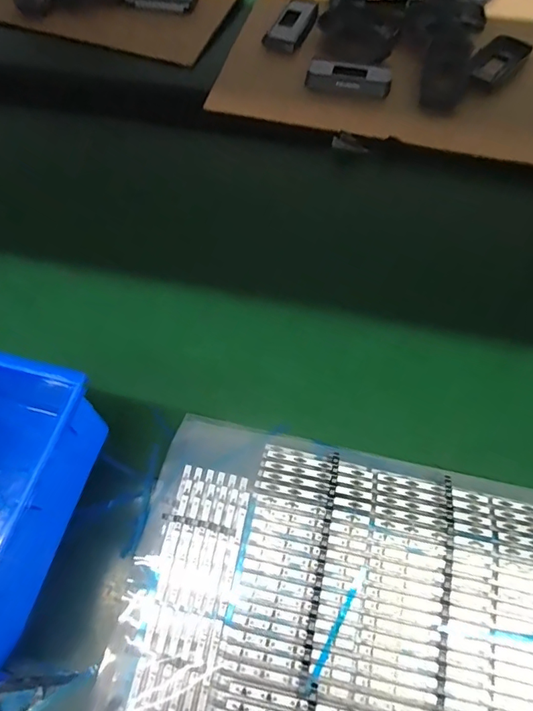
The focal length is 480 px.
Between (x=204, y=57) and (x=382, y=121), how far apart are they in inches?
7.62

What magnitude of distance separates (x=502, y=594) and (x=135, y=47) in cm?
55.0

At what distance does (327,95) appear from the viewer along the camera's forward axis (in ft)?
1.401

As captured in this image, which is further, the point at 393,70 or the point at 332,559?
the point at 393,70

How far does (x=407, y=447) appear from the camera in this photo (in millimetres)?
317

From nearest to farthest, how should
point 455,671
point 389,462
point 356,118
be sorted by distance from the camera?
point 455,671 → point 389,462 → point 356,118

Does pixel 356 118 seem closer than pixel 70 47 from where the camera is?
Yes

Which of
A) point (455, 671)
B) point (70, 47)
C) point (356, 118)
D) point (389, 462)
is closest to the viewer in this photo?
point (455, 671)

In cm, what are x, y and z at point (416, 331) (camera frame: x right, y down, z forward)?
(10.6, -1.7, 34.1)

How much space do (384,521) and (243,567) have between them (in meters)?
0.078

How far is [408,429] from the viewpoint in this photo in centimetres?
31.9

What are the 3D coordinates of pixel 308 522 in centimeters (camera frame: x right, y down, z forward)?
(2.2, 8.9, 25.8)

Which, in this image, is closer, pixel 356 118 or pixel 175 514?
pixel 175 514

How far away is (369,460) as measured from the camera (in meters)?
0.283

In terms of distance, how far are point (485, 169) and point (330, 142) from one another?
128 mm

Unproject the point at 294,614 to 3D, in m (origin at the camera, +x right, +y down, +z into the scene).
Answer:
(0.014, 0.129, 0.243)

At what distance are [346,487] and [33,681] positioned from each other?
181 millimetres

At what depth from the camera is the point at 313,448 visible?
285 millimetres

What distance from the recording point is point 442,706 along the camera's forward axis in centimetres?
22.5

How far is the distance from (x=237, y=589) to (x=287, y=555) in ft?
0.100

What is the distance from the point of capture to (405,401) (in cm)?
32.4

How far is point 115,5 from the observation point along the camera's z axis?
1.647ft

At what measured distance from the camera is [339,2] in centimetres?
47.9
